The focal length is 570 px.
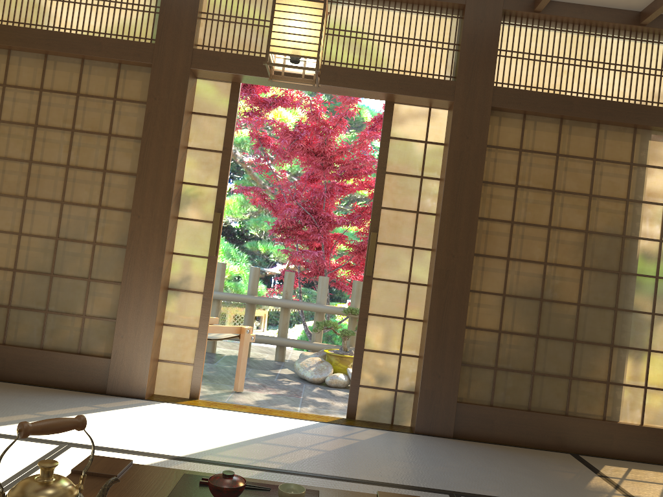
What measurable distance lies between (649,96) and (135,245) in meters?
3.64

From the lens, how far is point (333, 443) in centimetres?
331

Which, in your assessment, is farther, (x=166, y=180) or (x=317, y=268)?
(x=317, y=268)

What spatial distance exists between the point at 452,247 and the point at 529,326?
766 millimetres

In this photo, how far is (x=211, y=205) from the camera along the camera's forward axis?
4.03 m

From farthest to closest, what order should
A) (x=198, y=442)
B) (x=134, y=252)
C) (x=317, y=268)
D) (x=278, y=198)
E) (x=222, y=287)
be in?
(x=278, y=198) > (x=317, y=268) > (x=222, y=287) > (x=134, y=252) > (x=198, y=442)

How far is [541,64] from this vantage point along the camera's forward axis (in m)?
3.96

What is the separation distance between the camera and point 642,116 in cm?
386

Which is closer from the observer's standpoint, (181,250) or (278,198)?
(181,250)

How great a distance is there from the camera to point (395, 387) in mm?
3978

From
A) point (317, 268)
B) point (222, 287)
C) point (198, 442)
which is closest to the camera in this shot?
point (198, 442)

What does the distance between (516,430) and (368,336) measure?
1.16 m

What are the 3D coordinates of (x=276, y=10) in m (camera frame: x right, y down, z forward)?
(-0.23, -1.00, 2.41)

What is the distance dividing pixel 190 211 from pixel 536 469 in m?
2.75

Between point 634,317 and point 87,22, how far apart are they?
4.26 meters

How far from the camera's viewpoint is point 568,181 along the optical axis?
3.93m

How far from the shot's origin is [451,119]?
12.7ft

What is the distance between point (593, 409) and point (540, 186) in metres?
1.55

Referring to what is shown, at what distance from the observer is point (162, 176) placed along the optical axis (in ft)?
12.6

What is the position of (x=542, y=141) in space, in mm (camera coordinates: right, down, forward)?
(1450, -735, 3940)

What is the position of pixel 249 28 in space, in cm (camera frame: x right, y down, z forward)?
(-57, -152, 397)

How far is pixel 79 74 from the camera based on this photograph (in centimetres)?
395
